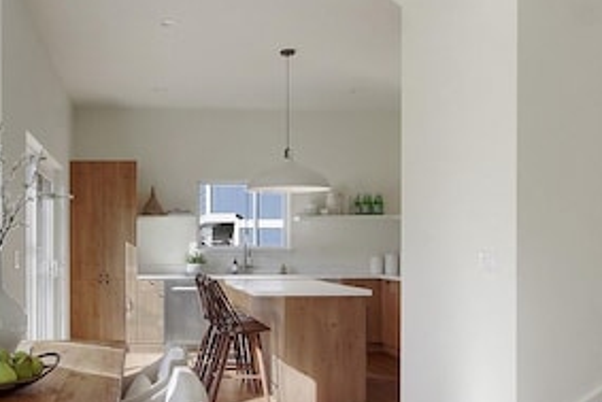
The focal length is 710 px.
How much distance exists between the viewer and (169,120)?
8776 millimetres

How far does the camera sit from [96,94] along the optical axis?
7822 millimetres

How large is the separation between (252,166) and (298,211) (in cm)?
82

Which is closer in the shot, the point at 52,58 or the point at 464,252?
the point at 464,252

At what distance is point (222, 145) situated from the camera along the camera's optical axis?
353 inches

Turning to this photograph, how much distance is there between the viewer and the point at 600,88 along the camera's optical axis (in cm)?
321

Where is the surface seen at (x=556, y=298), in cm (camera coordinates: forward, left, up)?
(311, -101, -41)

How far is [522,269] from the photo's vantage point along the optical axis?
3.09 metres

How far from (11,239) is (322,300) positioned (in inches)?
95.0

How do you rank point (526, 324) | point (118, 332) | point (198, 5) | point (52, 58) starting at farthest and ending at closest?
point (118, 332), point (52, 58), point (198, 5), point (526, 324)

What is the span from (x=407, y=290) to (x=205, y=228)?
4.84 m

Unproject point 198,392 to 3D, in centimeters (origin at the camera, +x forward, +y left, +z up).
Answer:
(212, 31, -59)

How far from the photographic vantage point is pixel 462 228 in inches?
141

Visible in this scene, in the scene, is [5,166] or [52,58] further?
[52,58]

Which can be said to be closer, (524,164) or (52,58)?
(524,164)

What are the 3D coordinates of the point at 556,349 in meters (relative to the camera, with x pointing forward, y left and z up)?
(3.11, -1.02, -0.62)

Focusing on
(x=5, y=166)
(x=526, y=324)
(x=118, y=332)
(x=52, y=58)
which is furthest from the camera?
(x=118, y=332)

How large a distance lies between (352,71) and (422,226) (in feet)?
11.4

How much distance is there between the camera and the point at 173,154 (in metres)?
8.77

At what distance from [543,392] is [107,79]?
5.43 m

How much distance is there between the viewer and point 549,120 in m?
3.15

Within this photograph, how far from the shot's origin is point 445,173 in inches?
149

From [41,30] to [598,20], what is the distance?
395 cm
